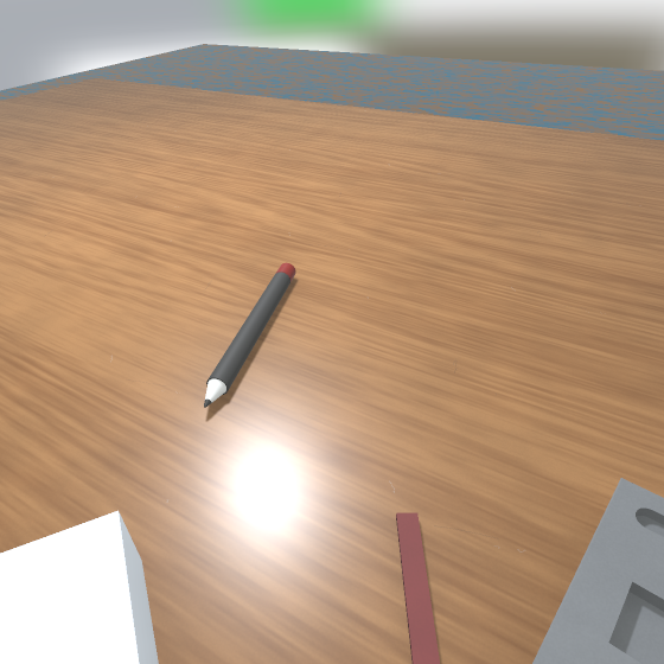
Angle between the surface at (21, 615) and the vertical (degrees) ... 90
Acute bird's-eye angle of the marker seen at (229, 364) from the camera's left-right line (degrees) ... 76
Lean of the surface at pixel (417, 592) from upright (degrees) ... 90
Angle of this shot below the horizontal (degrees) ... 37
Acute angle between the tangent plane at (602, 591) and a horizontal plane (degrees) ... 0
